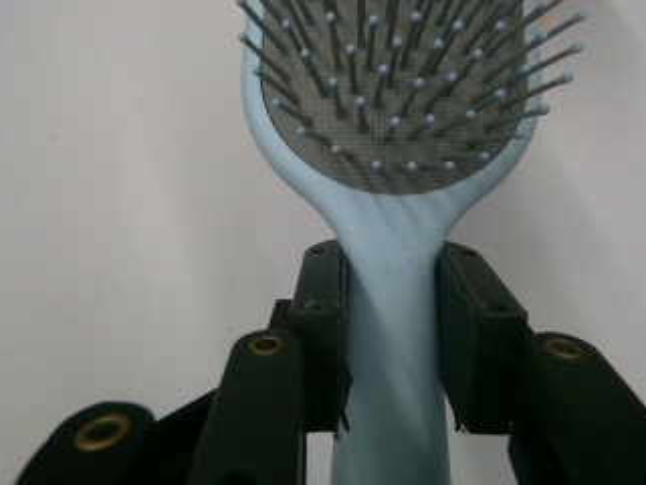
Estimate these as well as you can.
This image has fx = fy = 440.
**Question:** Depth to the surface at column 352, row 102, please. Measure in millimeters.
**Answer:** Approximately 84 mm.

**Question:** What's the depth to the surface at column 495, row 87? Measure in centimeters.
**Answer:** The camera is 8.2 cm from the surface at column 495, row 87.

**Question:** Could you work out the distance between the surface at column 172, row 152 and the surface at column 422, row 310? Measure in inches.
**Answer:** About 7.3 in apart.

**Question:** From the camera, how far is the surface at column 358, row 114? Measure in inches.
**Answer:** 3.4 in from the camera.

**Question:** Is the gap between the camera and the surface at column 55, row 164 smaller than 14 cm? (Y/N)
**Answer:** N

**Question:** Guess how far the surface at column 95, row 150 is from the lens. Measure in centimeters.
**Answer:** 23.0 cm, roughly.

